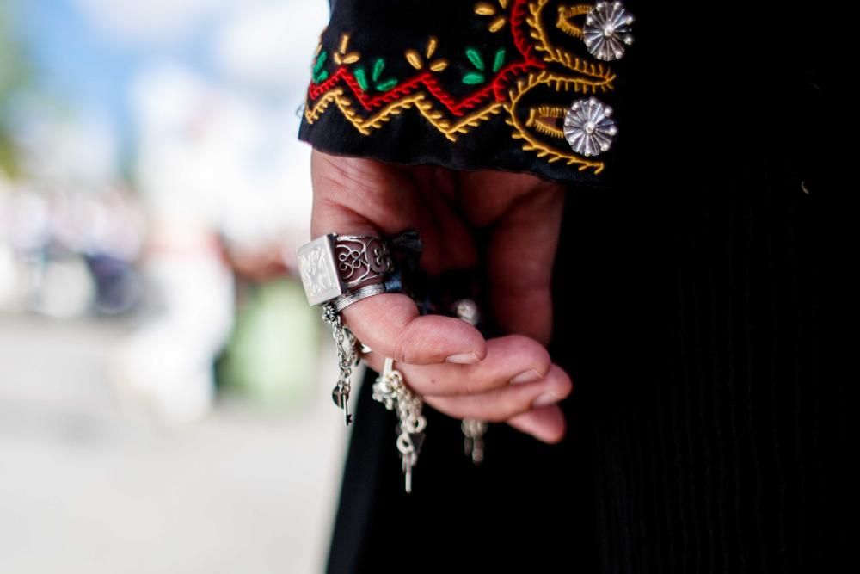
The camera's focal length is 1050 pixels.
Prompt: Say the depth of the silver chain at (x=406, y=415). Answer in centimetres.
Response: Looks like 34.3 cm.

